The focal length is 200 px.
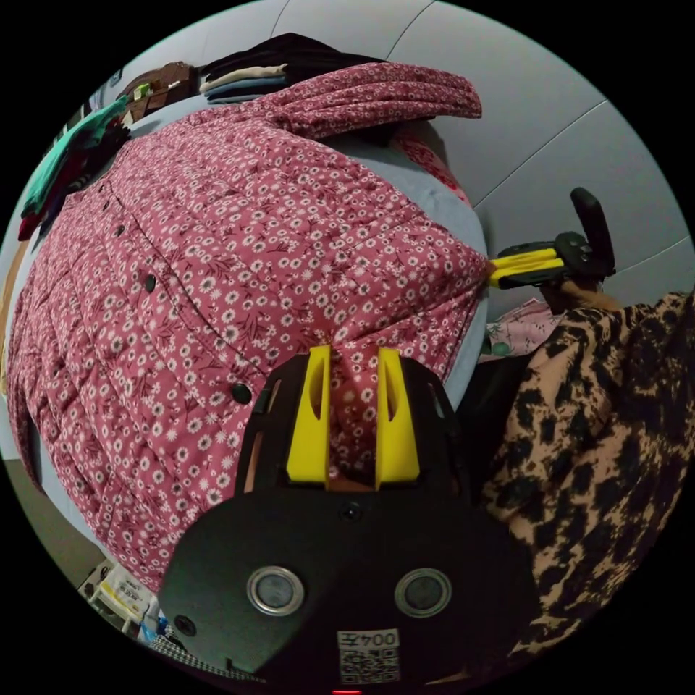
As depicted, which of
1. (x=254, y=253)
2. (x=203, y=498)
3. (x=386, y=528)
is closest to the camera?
(x=386, y=528)

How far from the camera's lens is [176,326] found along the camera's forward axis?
120 mm

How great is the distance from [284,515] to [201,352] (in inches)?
4.97

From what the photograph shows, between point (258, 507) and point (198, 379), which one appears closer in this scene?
point (258, 507)

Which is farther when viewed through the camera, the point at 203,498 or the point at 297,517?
the point at 203,498

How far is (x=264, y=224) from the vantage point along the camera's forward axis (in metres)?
0.151

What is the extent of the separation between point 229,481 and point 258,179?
0.922ft

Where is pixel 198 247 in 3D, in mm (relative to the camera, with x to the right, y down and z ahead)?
(-129, -91, 130)

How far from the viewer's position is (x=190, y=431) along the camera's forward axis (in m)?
0.112

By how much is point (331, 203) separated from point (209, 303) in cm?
15.6

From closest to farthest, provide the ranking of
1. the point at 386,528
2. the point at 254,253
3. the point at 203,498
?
the point at 386,528 < the point at 203,498 < the point at 254,253

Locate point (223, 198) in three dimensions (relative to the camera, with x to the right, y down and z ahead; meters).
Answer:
(-0.128, -0.158, 0.146)

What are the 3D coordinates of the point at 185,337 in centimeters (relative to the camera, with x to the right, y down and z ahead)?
(-12.0, -1.3, 12.1)

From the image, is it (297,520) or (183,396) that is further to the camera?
(183,396)

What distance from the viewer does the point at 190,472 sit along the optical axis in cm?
10.5

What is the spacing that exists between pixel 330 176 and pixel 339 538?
0.288 m

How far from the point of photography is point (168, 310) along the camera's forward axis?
119 millimetres

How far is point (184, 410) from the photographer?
0.371 feet

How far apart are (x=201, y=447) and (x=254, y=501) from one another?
0.104 metres

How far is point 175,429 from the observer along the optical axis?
0.351 ft

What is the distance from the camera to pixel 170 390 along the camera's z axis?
0.365 ft

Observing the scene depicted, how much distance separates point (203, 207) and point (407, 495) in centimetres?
26.3

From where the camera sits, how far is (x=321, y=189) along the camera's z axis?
0.178 metres
